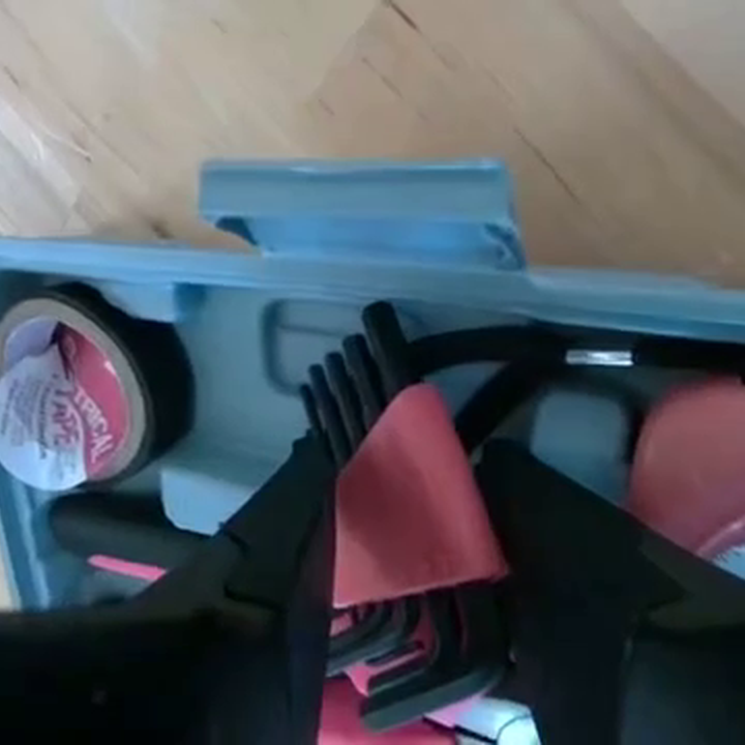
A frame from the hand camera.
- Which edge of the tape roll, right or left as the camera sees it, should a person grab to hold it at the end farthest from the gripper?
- Left
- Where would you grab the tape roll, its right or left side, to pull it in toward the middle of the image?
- Right
